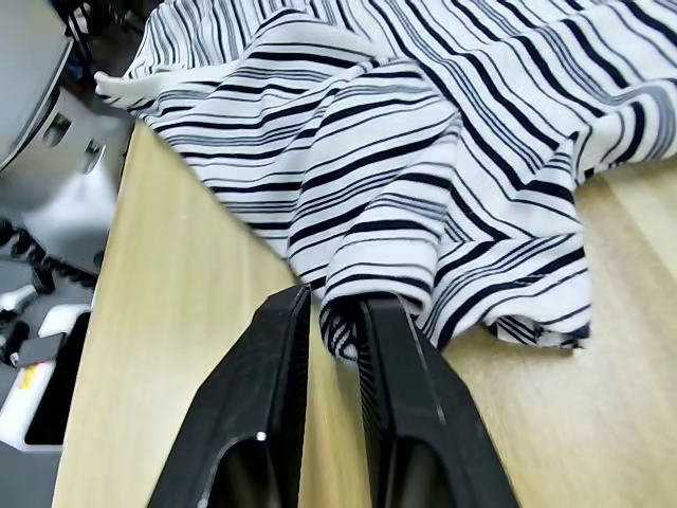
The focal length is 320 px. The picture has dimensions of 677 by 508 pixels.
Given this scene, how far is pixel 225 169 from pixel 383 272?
0.115 meters

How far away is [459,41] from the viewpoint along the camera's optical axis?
14.6 cm

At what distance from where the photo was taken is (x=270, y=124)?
0.161 metres

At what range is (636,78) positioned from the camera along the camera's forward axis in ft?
0.357

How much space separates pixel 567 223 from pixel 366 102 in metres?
0.086

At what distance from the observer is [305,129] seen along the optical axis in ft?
0.471

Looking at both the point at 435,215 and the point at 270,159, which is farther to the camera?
the point at 270,159

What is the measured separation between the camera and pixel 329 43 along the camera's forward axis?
15.4 cm

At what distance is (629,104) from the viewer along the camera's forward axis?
3.95 inches

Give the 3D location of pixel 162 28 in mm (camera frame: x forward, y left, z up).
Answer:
(261, 143, 200)

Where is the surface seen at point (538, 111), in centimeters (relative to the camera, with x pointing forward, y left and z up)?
(11.7, -7.3, 5.8)

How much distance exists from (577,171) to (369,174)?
0.069 m

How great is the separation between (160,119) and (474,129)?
0.190 meters

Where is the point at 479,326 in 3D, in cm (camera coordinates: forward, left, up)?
(9.9, -4.4, -1.7)

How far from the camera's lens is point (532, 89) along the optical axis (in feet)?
0.395

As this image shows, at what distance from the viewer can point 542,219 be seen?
0.105 metres

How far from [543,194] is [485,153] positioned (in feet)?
0.081

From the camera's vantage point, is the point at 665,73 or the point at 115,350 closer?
the point at 665,73

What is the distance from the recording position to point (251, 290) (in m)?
0.136

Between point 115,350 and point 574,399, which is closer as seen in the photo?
point 574,399

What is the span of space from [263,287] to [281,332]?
0.067 m

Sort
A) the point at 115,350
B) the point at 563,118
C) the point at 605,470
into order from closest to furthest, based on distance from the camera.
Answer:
the point at 605,470 < the point at 563,118 < the point at 115,350

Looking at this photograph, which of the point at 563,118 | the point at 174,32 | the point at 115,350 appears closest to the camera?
the point at 563,118
